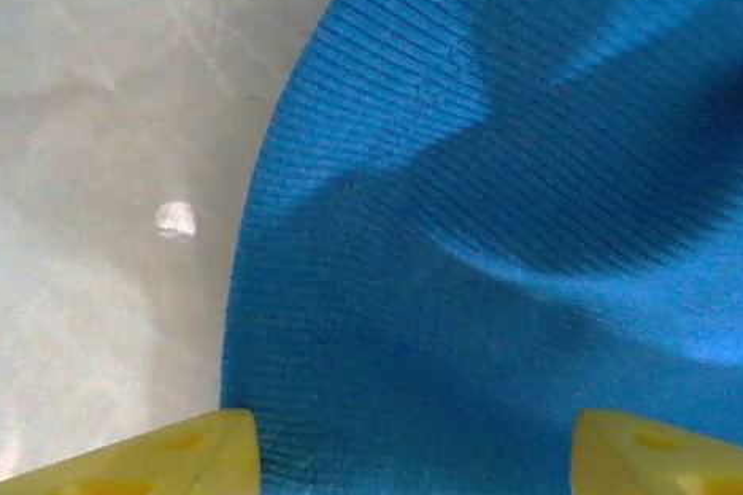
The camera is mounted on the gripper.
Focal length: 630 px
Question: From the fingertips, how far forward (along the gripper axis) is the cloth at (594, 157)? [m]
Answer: 0.015 meters

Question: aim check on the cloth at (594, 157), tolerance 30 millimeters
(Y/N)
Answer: N

